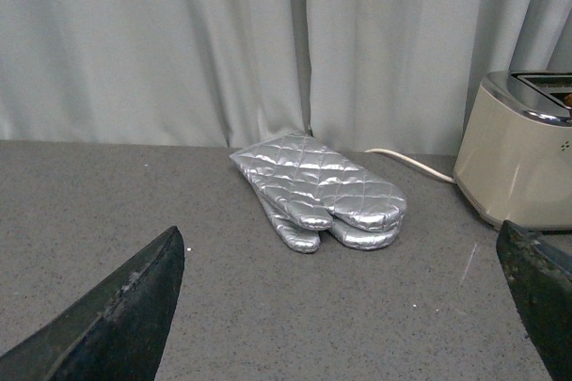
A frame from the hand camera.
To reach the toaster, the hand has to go right.
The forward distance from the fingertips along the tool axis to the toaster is 313 millimeters.
